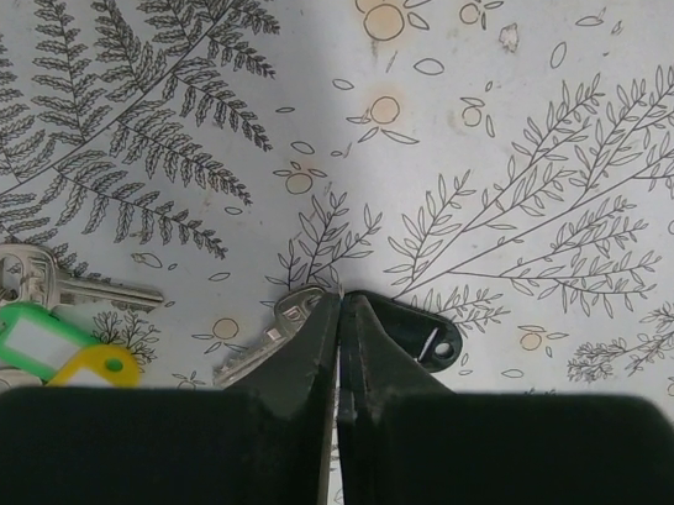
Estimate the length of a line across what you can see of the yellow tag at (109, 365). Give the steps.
Real size ≈ 2.2 cm
Edge pixels: (66, 365), (137, 366)
Apparent size = √((137 - 66)² + (366 - 365)²) = 71 px
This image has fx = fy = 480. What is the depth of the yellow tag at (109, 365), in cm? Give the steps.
Distance from the camera = focal length · real size / apparent size = 480 · 2.2 / 71 = 14.9 cm
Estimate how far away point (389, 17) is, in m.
0.14
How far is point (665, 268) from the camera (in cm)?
16.5
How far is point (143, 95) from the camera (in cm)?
13.7
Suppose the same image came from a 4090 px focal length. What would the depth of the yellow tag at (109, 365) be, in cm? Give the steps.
Distance from the camera = focal length · real size / apparent size = 4090 · 2.2 / 71 = 126.7 cm
